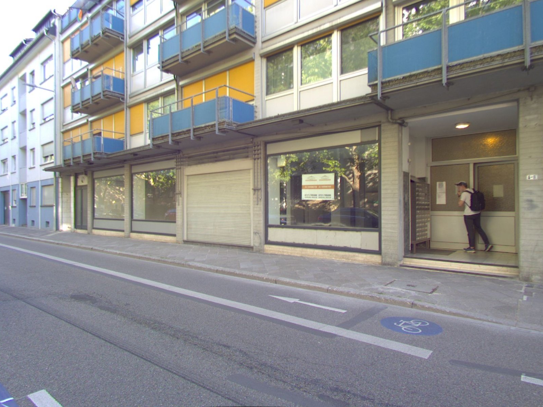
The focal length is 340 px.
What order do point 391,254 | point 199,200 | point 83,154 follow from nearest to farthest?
point 391,254 < point 199,200 < point 83,154

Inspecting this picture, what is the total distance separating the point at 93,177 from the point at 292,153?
42.2 ft

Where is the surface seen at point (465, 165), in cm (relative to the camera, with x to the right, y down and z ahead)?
(513, -100, 940)

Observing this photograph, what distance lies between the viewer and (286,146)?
10.0 m

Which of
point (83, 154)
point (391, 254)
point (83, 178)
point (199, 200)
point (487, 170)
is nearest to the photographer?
point (391, 254)

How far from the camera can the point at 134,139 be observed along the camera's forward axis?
1513cm

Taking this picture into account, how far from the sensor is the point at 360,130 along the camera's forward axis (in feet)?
28.3

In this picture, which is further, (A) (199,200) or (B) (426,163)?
(A) (199,200)

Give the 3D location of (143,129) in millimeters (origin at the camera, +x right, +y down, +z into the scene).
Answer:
(-5740, -3214, 14723)

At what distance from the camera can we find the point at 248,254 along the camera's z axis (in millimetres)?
10256

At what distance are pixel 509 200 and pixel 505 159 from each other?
996mm

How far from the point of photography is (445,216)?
969 cm

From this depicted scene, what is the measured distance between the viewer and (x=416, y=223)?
8603mm

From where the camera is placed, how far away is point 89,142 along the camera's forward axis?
14.8 meters

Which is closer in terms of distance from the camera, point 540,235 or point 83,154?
point 540,235

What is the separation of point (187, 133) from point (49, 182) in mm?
16307

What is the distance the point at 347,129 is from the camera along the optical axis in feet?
28.5

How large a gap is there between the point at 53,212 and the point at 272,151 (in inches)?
662

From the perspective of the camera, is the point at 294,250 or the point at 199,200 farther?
the point at 199,200

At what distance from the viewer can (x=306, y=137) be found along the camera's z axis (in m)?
9.55

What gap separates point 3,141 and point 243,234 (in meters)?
30.9

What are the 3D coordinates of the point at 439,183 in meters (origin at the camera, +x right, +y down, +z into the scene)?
(4.62, -0.54, 9.73)

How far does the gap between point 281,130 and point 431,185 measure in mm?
4444
